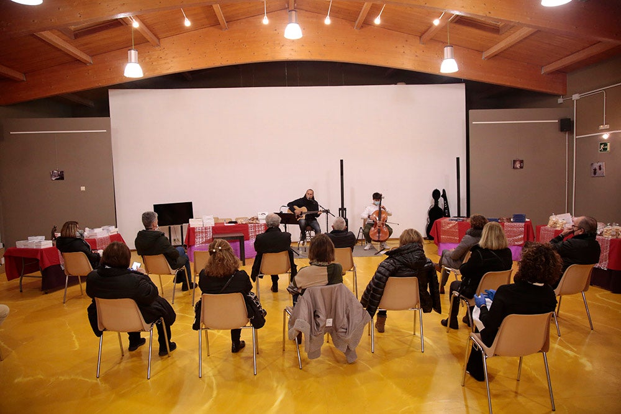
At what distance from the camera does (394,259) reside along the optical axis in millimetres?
3436

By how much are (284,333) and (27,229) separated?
7.25 meters

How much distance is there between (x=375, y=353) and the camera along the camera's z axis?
11.4 ft

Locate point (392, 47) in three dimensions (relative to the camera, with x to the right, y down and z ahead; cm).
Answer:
(166, -324, 802)

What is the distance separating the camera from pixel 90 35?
6.77 metres

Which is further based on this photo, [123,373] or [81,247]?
[81,247]

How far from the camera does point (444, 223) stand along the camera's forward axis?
7.14m

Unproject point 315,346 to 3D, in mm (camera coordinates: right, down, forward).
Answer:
(36, 1085, 3076)

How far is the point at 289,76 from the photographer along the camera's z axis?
954 centimetres

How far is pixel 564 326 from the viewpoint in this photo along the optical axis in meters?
4.00

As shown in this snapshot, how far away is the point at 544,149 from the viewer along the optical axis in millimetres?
8641

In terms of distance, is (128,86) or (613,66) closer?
(613,66)

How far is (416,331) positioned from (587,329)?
169cm

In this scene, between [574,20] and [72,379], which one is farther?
[574,20]

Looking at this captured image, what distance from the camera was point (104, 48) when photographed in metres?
7.38

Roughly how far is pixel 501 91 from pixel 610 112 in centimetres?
343

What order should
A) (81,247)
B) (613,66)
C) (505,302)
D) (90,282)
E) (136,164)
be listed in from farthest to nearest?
(136,164) → (613,66) → (81,247) → (90,282) → (505,302)

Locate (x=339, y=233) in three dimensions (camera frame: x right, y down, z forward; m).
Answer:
(0.36, 0.33, 4.93)

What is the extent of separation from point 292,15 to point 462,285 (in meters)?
4.02

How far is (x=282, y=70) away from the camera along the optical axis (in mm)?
9531

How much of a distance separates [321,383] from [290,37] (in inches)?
166

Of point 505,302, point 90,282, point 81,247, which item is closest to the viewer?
point 505,302

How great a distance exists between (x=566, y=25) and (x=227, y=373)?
6316 mm
